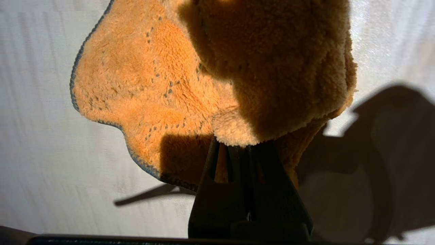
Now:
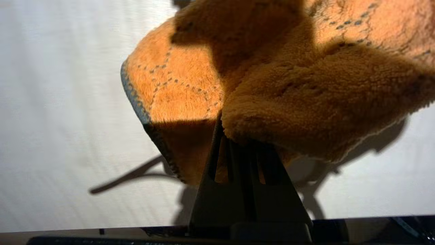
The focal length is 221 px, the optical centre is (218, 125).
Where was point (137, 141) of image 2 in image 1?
hidden
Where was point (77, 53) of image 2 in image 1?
hidden
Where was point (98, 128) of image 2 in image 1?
hidden
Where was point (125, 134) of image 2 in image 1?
hidden
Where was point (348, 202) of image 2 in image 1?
out of view
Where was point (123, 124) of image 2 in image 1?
hidden
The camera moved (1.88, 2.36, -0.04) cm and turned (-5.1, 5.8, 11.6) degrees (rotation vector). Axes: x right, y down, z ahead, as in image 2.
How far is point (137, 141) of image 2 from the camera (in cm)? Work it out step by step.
Same point in image 1: hidden, so can't triangulate
Estimated depth ~ 16.8 cm
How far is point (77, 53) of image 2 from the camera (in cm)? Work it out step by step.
Same point in image 1: hidden, so can't triangulate
Estimated depth ~ 13.9 cm
